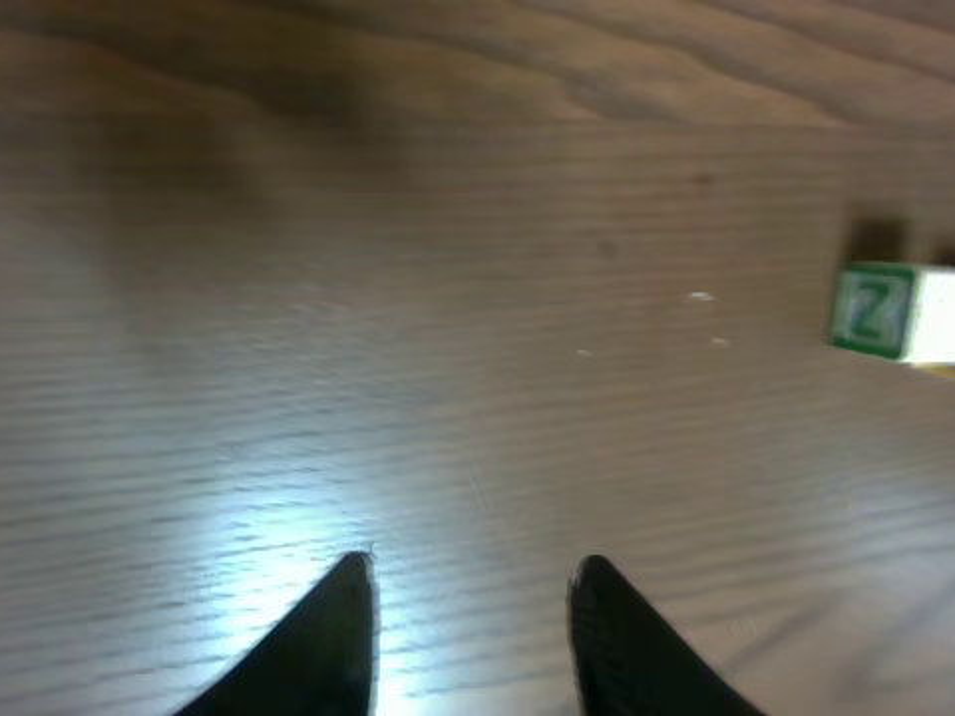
[request] Guess how far the green-faced cube at 910,311 is from the lens. No need to be exact. Write numbers in words.
[reply] twenty centimetres
[request] Estimate how far the green-faced cube at 910,311 sits to the left or right of the gripper tips. No need to be exact. Write numbers in words.
[reply] fourteen centimetres right
